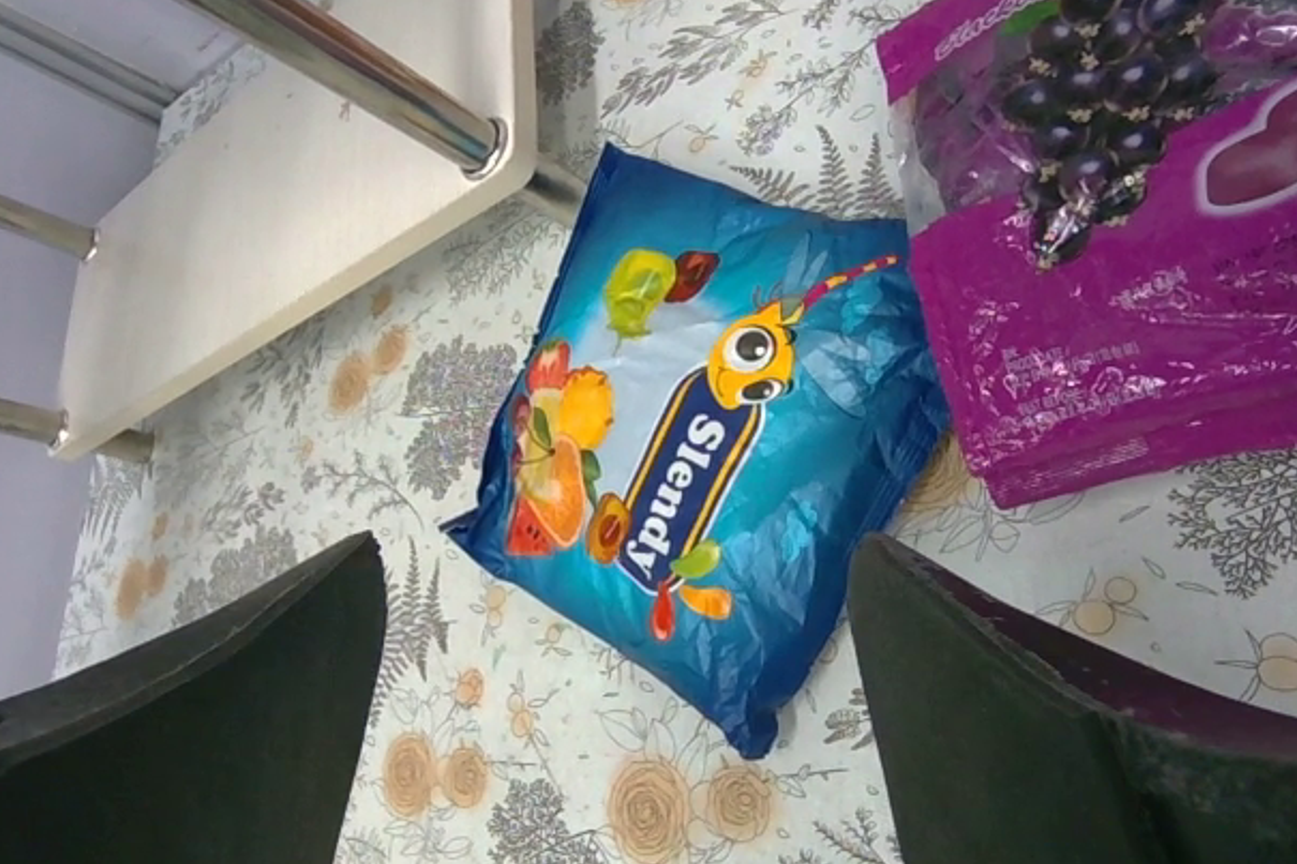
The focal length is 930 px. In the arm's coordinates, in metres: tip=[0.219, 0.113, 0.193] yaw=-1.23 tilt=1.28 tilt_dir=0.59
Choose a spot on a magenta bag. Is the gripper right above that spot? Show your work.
Magenta bag: at (1208, 93)
Going straight down, the gripper lands at: (1008, 646)
Gap right in the picture ≈ 0.086 m
Gap up in the picture ≈ 0.120 m
Picture right, in the arm's axes = (cos(yaw), sin(yaw)) = (cos(-1.23), sin(-1.23)) = (0.334, -0.942)
Picture up, in the arm's axes = (-sin(yaw), cos(yaw)) = (0.942, 0.334)
Move = gap right × picture right + gap up × picture up = 0.086 × (0.334, -0.942) + 0.120 × (0.942, 0.334) = (0.142, -0.041) m
New position = tip + move = (0.219, 0.113) + (0.142, -0.041) = (0.361, 0.072) m
Distance to move = √(0.142² + (-0.041)²) = 0.148 m
Lined up (within 0.02 m)? 0.148 ≥ 0.02, so no
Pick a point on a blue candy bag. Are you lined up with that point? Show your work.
Blue candy bag: at (721, 419)
Going straight down, the gripper lands at: (1008, 646)
Gap right in the picture ≈ -0.077 m
Gap up in the picture ≈ 0.081 m
Picture right, in the arm's axes = (cos(yaw), sin(yaw)) = (cos(-1.23), sin(-1.23)) = (0.334, -0.942)
Picture up, in the arm's axes = (-sin(yaw), cos(yaw)) = (0.942, 0.334)
Move = gap right × picture right + gap up × picture up = -0.077 × (0.334, -0.942) + 0.081 × (0.942, 0.334) = (0.051, 0.100) m
New position = tip + move = (0.219, 0.113) + (0.051, 0.100) = (0.270, 0.213) m
Distance to move = √(0.051² + 0.100²) = 0.112 m
Lined up (within 0.02 m)? 0.112 ≥ 0.02, so no
